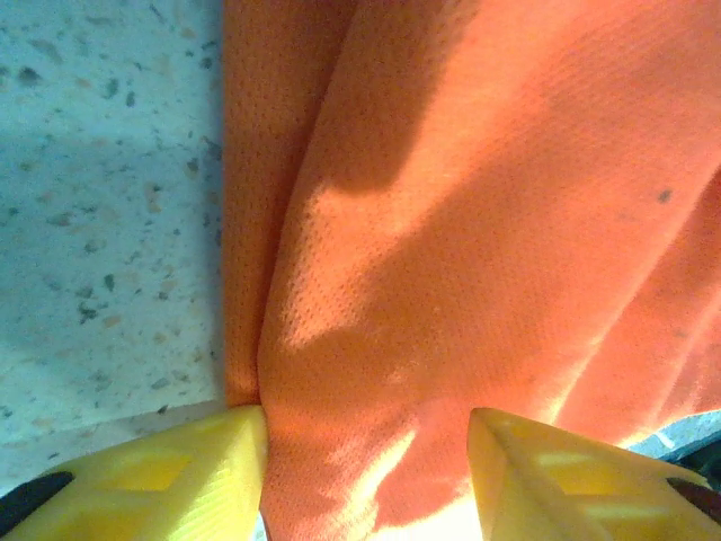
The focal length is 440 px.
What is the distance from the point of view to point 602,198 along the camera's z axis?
0.08 meters

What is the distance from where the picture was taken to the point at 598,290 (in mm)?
94

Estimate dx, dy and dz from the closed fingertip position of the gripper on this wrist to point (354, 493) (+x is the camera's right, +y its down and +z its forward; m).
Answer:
(-0.003, 0.017, 0.008)

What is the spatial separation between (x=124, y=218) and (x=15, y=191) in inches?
0.55

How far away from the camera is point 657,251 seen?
95mm

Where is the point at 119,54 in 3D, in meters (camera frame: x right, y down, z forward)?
(-0.032, -0.029, 0.058)

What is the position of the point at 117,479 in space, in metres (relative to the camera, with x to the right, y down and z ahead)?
(-0.037, 0.032, 0.066)

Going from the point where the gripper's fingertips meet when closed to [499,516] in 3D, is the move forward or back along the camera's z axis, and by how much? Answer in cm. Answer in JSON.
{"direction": "back", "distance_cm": 2.0}

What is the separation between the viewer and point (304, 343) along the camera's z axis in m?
0.08

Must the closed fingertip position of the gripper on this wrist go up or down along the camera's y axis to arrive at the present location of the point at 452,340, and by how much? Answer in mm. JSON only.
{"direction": "up", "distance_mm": 20}

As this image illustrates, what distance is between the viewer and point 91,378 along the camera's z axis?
0.08m

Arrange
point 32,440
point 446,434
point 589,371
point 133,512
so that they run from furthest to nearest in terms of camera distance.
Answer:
point 589,371 > point 446,434 > point 32,440 > point 133,512

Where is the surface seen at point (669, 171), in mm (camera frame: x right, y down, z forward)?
(59, -19, 83)

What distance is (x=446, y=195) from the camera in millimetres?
74

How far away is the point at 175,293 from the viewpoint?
0.258 feet

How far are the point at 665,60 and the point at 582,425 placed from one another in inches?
4.12

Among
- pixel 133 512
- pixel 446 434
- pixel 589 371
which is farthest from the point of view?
pixel 589 371

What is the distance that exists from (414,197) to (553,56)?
3.0 cm

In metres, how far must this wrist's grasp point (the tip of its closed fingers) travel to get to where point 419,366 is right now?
0.02

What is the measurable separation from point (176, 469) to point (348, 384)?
0.108ft

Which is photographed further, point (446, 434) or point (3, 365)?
point (446, 434)

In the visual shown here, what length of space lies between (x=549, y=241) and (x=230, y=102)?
6.2 cm

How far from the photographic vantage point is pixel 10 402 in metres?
0.07

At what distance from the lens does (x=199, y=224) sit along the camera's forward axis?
74 mm

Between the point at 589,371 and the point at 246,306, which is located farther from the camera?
the point at 589,371

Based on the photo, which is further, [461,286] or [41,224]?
[461,286]

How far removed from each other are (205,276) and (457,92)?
53 mm
